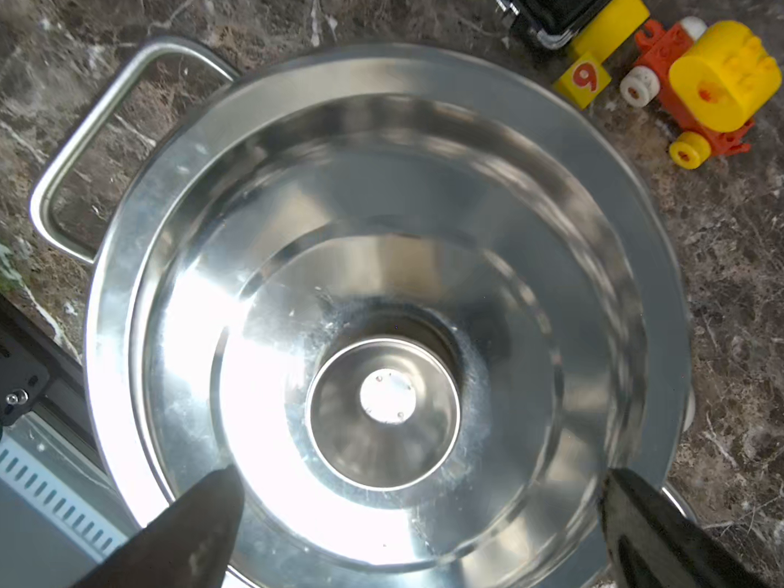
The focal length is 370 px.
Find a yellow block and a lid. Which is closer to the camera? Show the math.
Yellow block: pixel (724, 75), depth ~ 24.3 cm
Lid: pixel (385, 316), depth ~ 14.2 cm
Depths: 14.2 < 24.3
Closer: lid
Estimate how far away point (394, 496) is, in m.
0.16
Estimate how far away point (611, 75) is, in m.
0.30
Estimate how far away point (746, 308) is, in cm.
32.9
